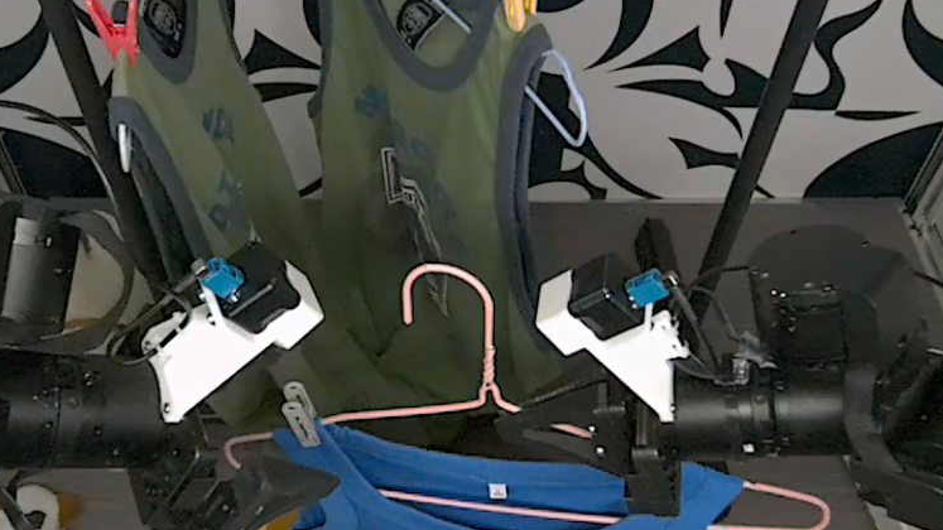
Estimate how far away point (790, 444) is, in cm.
48.8
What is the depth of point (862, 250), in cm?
44.0
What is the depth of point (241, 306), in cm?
44.0
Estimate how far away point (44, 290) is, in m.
0.425
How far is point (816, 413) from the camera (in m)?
0.480
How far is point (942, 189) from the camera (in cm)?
122.4
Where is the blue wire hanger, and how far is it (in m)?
(557, 88), 1.162 m
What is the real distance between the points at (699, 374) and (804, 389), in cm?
7.0
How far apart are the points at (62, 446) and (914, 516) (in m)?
0.392
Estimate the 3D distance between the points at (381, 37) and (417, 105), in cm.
6.5
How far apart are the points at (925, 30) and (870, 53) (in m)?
0.061
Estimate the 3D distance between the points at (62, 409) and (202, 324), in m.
0.074
